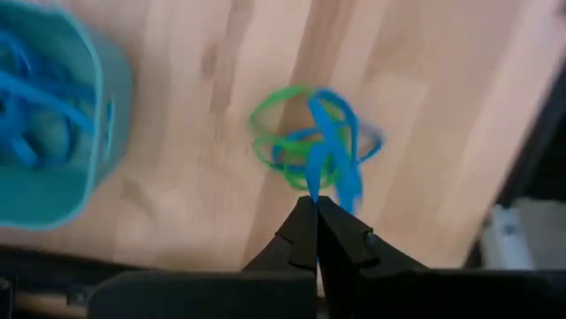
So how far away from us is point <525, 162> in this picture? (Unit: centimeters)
Point <525, 162> sits 22.2 centimeters from the camera.
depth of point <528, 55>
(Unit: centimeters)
Seen from the camera, point <528, 55> lies at a depth of 19.9 centimeters.
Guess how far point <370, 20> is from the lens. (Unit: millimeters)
The range from the camera to point <370, 20> is 182 millimeters.
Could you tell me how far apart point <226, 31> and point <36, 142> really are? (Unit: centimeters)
The direct distance between point <226, 31> and point <36, 142> works out to 13.5 centimeters.
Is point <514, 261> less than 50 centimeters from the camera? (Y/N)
Y
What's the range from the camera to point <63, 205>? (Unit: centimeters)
Point <63, 205> is at a depth of 14.8 centimeters.
